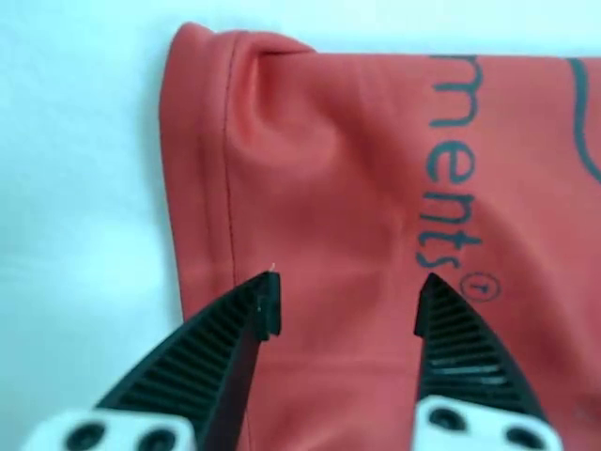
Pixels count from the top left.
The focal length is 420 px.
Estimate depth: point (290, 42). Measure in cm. around 12.6 centimeters
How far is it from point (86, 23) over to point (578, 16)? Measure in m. around 0.142 meters
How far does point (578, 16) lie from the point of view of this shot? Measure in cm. around 12.2 centimeters
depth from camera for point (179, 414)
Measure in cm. around 8.0 centimeters
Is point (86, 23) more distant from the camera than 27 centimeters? no
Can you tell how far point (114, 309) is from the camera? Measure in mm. around 152 millimeters
